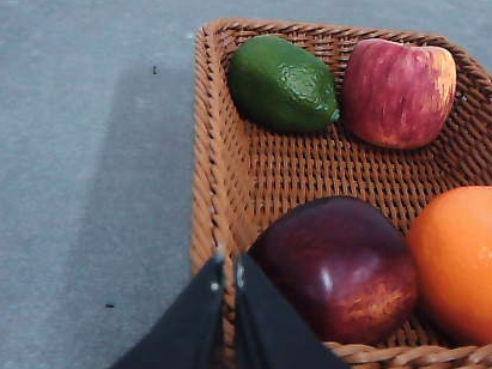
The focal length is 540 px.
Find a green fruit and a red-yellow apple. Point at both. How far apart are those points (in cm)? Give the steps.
Green fruit: at (281, 86), depth ≈ 35.0 cm
Red-yellow apple: at (399, 86), depth ≈ 33.2 cm
Gap across the image ≈ 7.0 cm
Depth gap = 35.0 − 33.2 = 1.8 cm
Total distance = √(gap across the image² + depth gap²) = √(7.0² + 1.8²) = 7.2 cm
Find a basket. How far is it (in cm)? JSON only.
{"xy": [255, 171], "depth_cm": 33.6}
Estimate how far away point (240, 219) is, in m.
0.27
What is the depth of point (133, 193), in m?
0.33
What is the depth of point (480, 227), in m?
0.22
